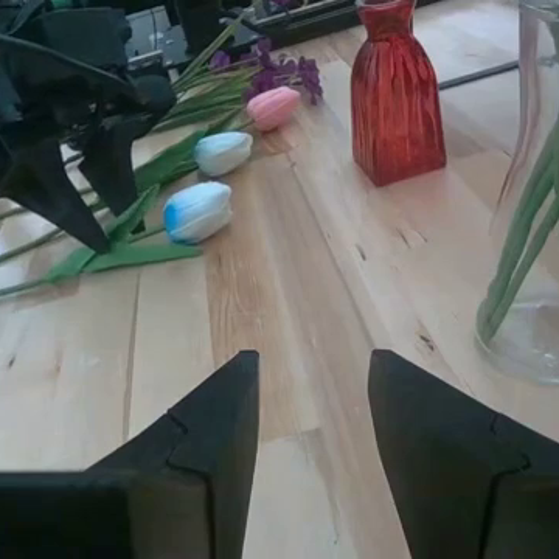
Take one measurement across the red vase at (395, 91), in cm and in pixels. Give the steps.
Actual size ~ 5.4 cm
Edge pixels: (351, 93), (436, 91)
Apparent size = sqrt((436 - 351)**2 + (93 - 91)**2) = 85 px
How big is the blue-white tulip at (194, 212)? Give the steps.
Actual size ~ 4.5 cm
Edge pixels: (163, 212), (230, 212)
Apparent size = 230 - 163 = 67 px
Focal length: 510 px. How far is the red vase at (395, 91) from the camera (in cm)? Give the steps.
Distance = focal length * actual size / apparent size = 510 * 5.4 / 85 = 32.4 cm
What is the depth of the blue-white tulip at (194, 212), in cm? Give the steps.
Distance = focal length * actual size / apparent size = 510 * 4.5 / 67 = 34.3 cm
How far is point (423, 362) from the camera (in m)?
0.227
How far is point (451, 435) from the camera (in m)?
0.068
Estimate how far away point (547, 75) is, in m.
0.148
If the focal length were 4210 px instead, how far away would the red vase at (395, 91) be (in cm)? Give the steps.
Distance = focal length * actual size / apparent size = 4210 * 5.4 / 85 = 267.5 cm
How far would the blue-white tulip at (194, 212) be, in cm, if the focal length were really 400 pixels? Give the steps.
Distance = focal length * actual size / apparent size = 400 * 4.5 / 67 = 26.9 cm
